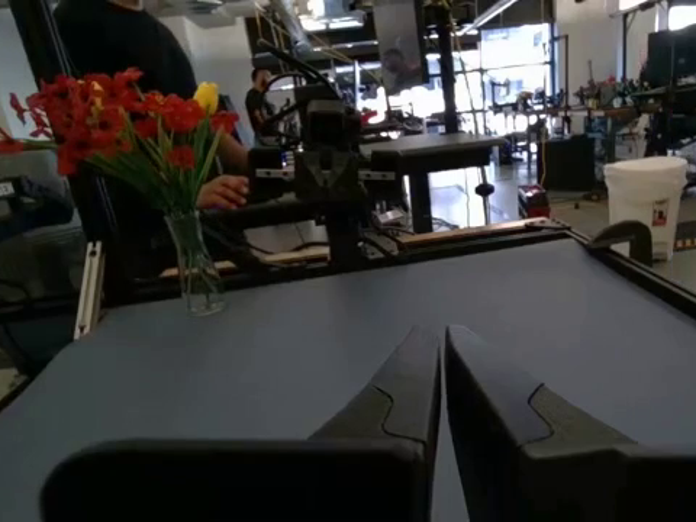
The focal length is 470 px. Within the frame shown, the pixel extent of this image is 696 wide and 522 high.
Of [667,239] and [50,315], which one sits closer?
[50,315]

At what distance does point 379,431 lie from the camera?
6.0 cm

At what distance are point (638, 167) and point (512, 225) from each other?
7.266 feet

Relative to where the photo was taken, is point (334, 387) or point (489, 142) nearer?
point (334, 387)

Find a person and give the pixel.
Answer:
[134, 42]

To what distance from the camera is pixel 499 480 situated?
6.4cm

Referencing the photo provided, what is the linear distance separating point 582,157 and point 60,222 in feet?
15.147

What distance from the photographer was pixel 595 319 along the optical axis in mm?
481

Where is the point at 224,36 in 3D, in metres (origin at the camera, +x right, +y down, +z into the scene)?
(-1.379, -2.523, 5.475)

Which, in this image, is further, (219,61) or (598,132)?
(219,61)

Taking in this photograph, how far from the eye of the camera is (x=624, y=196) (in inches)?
101.61

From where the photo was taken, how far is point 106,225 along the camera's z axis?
2.434ft

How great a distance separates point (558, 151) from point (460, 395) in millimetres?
4908

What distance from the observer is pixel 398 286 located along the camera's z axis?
0.668 meters

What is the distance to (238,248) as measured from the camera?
0.755m

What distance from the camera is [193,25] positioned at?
5449 millimetres

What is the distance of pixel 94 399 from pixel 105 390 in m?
0.015

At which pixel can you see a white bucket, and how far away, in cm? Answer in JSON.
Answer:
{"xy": [644, 189], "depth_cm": 249.6}

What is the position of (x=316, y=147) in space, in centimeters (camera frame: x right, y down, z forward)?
(-3.7, -14.3, 60.3)

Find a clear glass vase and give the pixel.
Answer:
(197, 276)
